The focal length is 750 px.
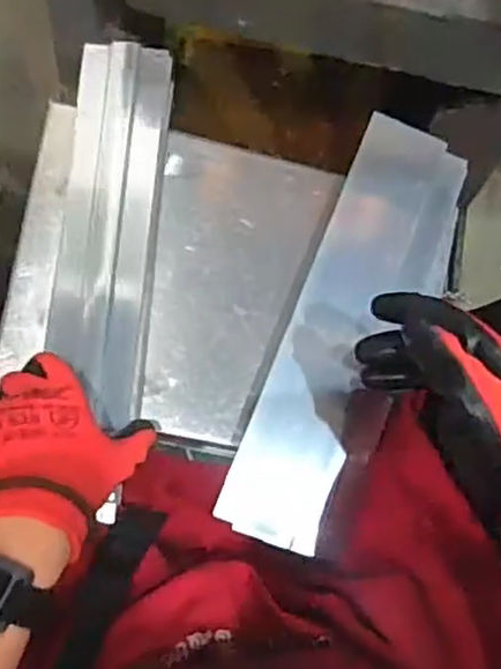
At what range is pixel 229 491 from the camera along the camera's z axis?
1.767 ft

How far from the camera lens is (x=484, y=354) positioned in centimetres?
42.5

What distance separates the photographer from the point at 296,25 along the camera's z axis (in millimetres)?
591

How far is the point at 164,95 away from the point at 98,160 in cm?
6.9

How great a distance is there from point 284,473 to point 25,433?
201 mm

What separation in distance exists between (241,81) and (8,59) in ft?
1.084

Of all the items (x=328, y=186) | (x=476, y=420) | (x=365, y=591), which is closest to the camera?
(x=476, y=420)

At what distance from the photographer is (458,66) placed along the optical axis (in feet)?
2.025

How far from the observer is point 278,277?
2.004 ft

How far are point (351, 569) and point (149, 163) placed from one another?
321 mm

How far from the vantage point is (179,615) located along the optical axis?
1.579ft

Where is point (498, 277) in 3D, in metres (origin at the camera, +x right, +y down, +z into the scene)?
(0.402, -0.087, 1.222)

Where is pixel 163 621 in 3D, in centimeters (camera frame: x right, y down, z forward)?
(-5.9, 19.1, 47.7)

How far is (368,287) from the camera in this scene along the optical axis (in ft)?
1.896

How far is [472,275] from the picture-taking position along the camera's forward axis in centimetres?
123.9

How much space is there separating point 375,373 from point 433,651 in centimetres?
18.0

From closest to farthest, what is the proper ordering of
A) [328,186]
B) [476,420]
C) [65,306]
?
[476,420] < [65,306] < [328,186]

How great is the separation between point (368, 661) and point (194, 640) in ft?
0.383

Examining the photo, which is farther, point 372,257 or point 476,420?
point 372,257

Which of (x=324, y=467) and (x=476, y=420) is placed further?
(x=324, y=467)

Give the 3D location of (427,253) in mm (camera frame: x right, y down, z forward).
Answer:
(138, -60, 590)

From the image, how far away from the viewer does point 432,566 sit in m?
0.463

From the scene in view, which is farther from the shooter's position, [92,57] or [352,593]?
[92,57]
